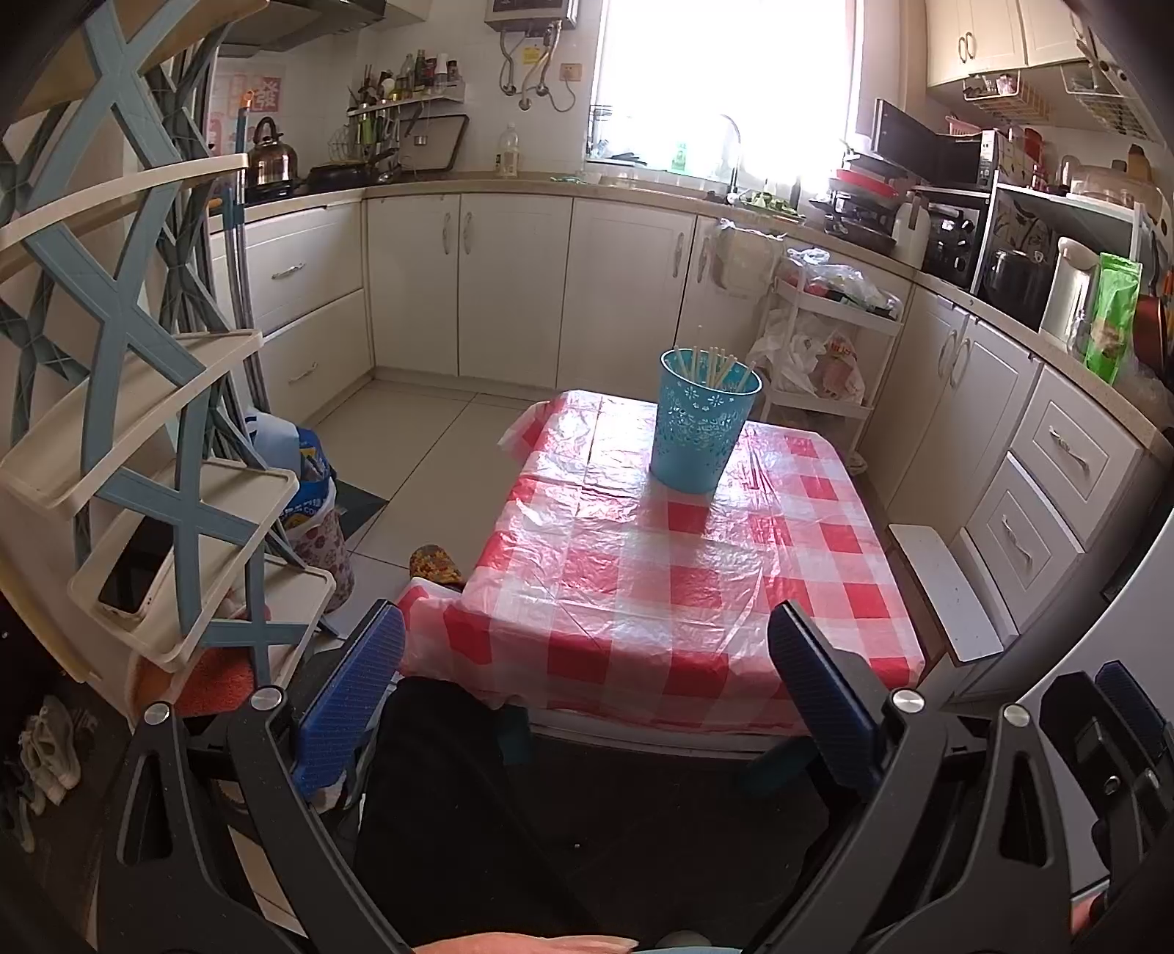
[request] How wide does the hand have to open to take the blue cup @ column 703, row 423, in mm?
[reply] It measures about 111 mm.
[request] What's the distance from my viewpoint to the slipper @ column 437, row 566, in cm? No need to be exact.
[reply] 87 cm or so.
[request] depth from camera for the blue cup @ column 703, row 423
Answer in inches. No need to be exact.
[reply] Close to 21 in.
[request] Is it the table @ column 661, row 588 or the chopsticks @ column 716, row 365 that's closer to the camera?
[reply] The table, by the look of it.
